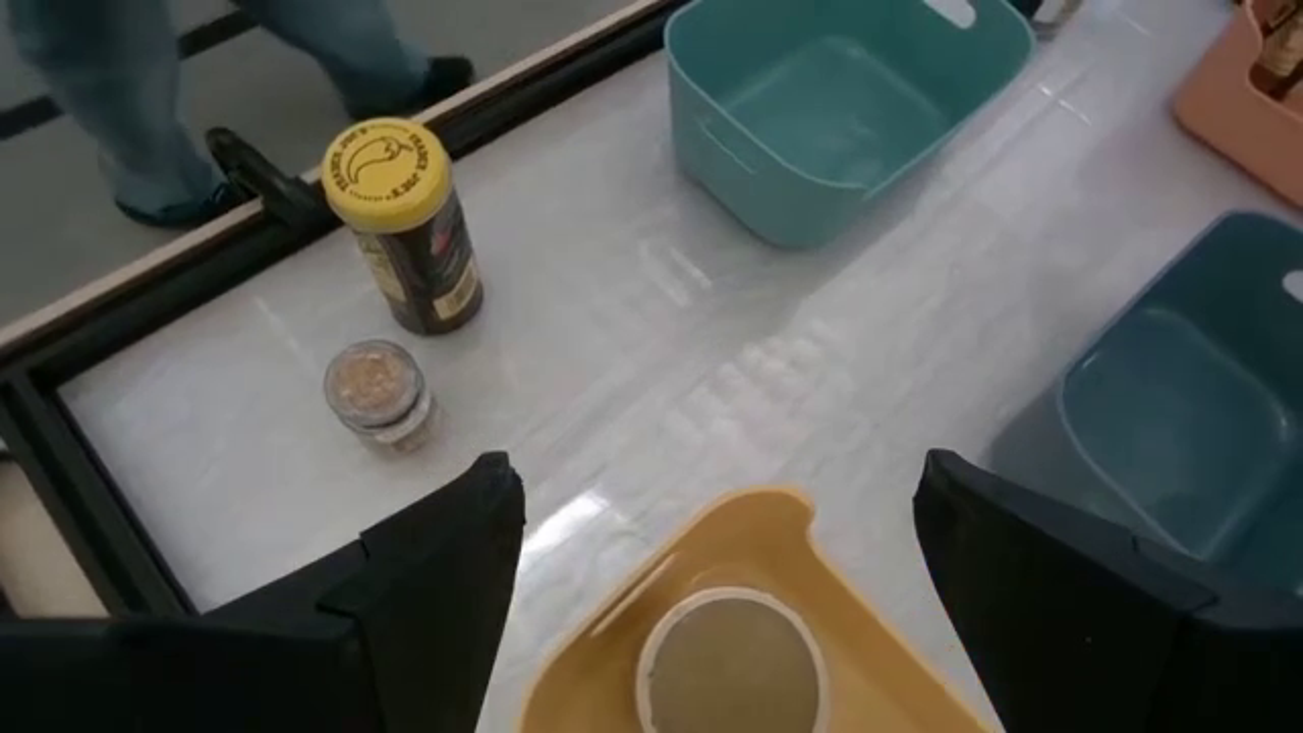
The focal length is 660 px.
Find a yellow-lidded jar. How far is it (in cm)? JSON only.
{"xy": [387, 165], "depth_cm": 26.3}
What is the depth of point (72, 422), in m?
0.309
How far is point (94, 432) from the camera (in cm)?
31.5
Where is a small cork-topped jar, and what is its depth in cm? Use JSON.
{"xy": [377, 393], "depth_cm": 28.2}
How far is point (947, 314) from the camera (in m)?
0.394
